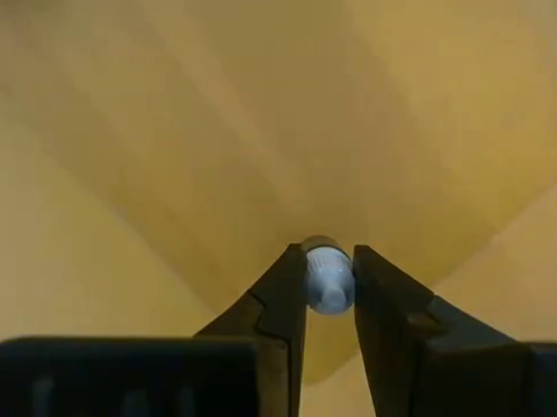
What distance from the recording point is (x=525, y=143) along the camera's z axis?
14.6 centimetres

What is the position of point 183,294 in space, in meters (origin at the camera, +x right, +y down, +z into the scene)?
(-0.035, 0.032, 0.141)

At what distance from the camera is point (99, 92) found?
0.432ft

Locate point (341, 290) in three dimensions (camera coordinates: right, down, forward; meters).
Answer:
(0.016, 0.021, 0.095)

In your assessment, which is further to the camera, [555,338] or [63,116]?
[555,338]

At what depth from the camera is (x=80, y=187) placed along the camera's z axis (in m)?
0.134

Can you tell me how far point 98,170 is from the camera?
13.4 centimetres

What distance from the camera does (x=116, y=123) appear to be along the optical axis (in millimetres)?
133

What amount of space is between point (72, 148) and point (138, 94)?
3.0 cm

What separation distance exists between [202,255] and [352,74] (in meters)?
0.086

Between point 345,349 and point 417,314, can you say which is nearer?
point 417,314

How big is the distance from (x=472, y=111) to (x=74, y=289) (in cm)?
16.4

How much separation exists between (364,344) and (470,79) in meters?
0.111

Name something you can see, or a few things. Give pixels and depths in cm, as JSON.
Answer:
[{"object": "tiny food coloring bottle", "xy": [326, 282], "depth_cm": 9.5}]

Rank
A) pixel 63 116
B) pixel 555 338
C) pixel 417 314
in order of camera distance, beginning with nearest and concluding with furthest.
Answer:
pixel 417 314 < pixel 63 116 < pixel 555 338

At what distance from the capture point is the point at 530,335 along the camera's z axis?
154mm

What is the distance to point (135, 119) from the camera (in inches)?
5.25

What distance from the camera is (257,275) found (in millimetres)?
142
